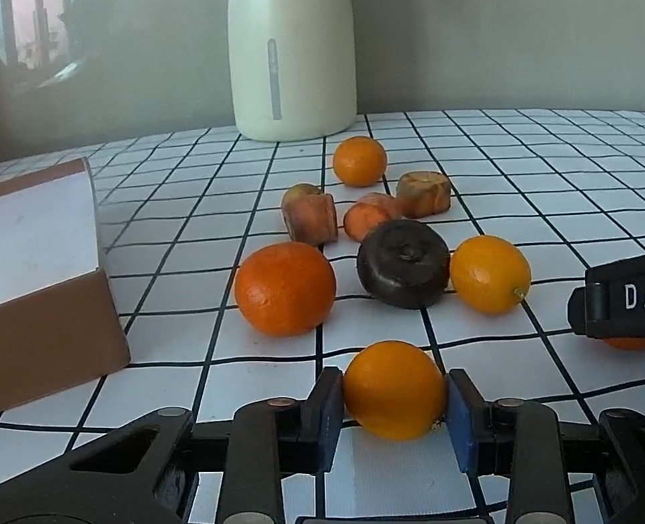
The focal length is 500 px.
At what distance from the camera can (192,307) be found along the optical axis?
23.9 centimetres

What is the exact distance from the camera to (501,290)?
0.20 metres

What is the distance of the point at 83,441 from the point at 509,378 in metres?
0.16

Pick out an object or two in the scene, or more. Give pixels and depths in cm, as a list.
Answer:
- yellow-orange orange [393, 390]: 13.4 cm
- checked tablecloth [628, 173]: 35.4 cm
- dark brown fruit [404, 263]: 21.4 cm
- small orange [359, 160]: 34.8 cm

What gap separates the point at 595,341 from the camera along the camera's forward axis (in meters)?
0.18

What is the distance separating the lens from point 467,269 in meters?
0.20

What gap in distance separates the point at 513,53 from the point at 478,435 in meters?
0.59

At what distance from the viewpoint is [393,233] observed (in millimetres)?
223

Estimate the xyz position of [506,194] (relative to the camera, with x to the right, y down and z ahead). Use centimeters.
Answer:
(12.8, -4.8, 33.1)

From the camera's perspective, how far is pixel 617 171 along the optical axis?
361mm

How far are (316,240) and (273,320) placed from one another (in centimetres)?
8.6

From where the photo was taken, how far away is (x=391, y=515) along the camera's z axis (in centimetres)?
12.9

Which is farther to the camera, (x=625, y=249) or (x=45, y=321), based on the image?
(x=625, y=249)

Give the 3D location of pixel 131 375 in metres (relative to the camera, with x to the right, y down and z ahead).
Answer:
(-0.082, 0.047, 0.197)

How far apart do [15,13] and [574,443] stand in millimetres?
773

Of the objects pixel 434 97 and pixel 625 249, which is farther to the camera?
pixel 434 97

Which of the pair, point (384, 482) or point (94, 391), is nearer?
point (384, 482)

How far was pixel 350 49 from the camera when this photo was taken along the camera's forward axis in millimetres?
480
